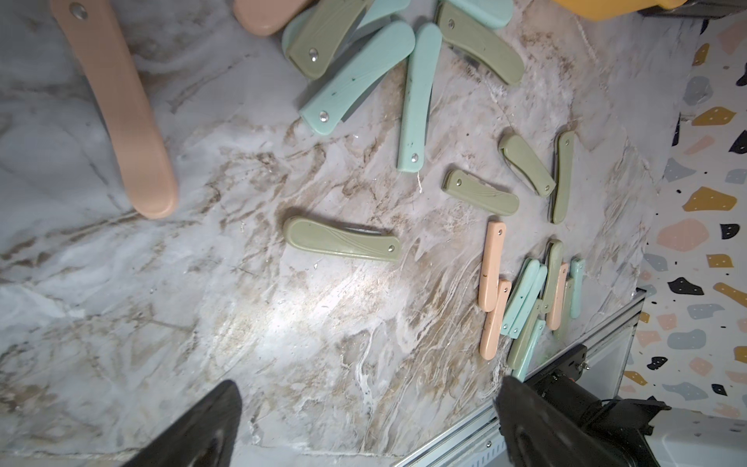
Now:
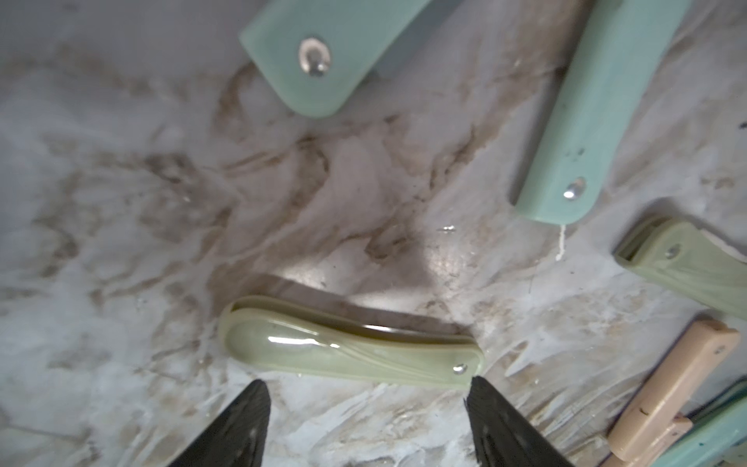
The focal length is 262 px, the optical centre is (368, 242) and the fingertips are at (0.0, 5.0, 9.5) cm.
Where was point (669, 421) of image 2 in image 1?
[498, 279]
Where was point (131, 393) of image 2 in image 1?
[227, 287]
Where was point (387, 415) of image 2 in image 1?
[361, 294]
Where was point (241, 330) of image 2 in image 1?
[293, 230]
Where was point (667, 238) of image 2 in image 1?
[454, 176]
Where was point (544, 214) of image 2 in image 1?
[406, 168]
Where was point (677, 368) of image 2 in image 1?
[489, 246]
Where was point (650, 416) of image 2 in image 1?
[488, 277]
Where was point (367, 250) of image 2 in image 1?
[343, 191]
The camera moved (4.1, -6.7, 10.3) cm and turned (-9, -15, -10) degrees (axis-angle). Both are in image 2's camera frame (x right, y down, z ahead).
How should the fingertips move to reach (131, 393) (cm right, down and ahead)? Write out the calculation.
In image 1: (227, 287)
Lens distortion: small
With the camera's turn undone = (227, 287) rotated by (9, 15, 10) degrees = (305, 226)
Shift in x = 305 - 131 = 174 px
Pixels from centre = 305 - 368 = -63 px
Depth = (focal length * move right - pixels from centre * move ahead) / shift = (262 * 4.1 - (-63) * 10.3) / 174 = (1074.2 - (-648.9)) / 174 = 1723.1 / 174 = 9.9 cm
Right of the camera: about -9.0 cm
Down from the camera: about 5.3 cm
From the fingertips = (right, down, depth) - fingertips = (-9.0, 5.3, 9.9) - (0.0, 5.0, 9.5) = (-9.0, 0.3, 0.4) cm
Would the fingertips close on that exact spot? no
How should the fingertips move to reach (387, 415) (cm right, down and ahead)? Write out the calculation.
In image 1: (361, 294)
Lens distortion: small
With the camera's turn undone = (361, 294) rotated by (9, 15, 10) degrees = (425, 257)
Shift in y = 257 - 415 = -158 px
Pixels from centre = 257 - 242 = 15 px
Depth = (focal length * move down - pixels from centre * move ahead) / shift = (262 * (-6.7) - 15 * 10.3) / (-158) = (-1755.4 - 154.5) / (-158) = -1909.9 / (-158) = 12.1 cm
Right of the camera: about 0.9 cm
Down from the camera: about 7.5 cm
From the fingertips = (right, down, depth) - fingertips = (0.9, 7.5, 12.1) - (0.0, 5.0, 9.5) = (0.9, 2.5, 2.6) cm
Would the fingertips close on that exact spot? no
